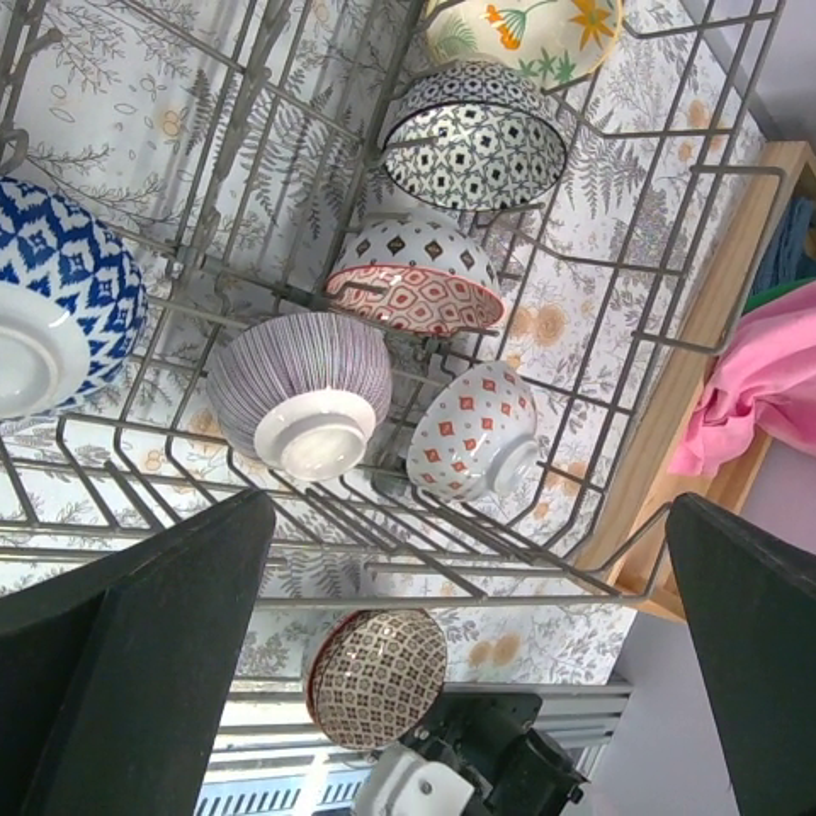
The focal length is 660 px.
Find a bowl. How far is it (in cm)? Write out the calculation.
Position in the image: (39, 288)
Edges: (41, 187), (41, 412)
Size in pixels = 412 - 187 = 225 px
Real size: about 9.5 cm
Depth = focal length * real size / size in pixels = 660 * 9.5 / 225 = 27.9 cm
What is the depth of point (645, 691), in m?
0.936
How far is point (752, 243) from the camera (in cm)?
75.1
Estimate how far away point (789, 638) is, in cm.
9.3
